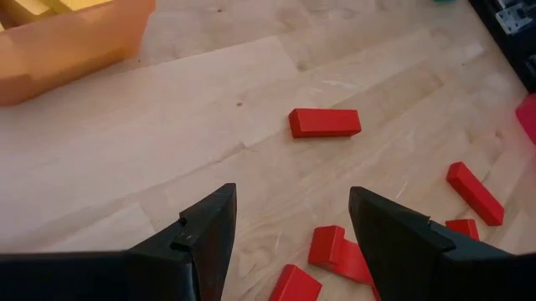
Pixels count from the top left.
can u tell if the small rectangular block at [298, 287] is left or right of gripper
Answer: right
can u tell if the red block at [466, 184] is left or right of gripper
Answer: right
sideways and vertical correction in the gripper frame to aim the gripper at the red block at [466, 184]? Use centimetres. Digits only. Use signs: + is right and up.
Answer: (23.3, -9.6)
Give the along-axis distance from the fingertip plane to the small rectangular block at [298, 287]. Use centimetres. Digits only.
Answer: 5.9
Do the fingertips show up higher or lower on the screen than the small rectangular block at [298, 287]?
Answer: higher
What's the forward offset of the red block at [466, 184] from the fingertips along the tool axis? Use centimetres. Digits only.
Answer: 20.6
